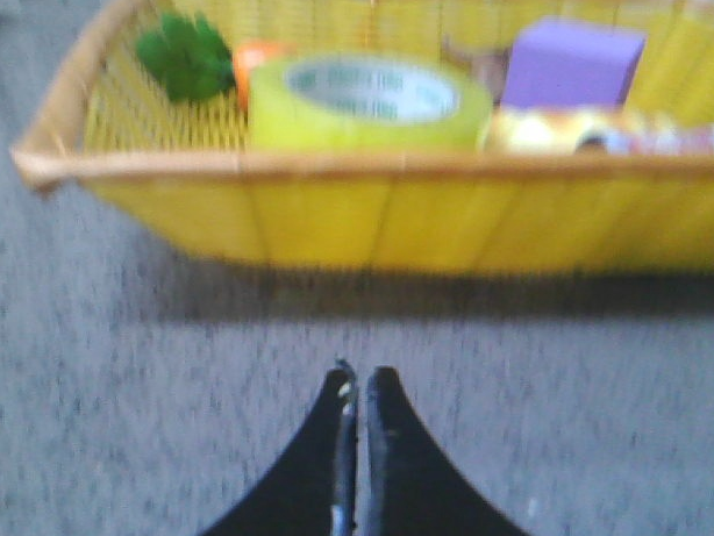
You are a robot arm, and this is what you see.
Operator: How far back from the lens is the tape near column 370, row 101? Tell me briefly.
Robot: It's 0.304 m away.
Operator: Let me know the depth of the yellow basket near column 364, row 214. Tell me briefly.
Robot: Maybe 0.194 m.
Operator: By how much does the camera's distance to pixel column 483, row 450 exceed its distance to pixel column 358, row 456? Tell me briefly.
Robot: Depth difference is 0.077 m.
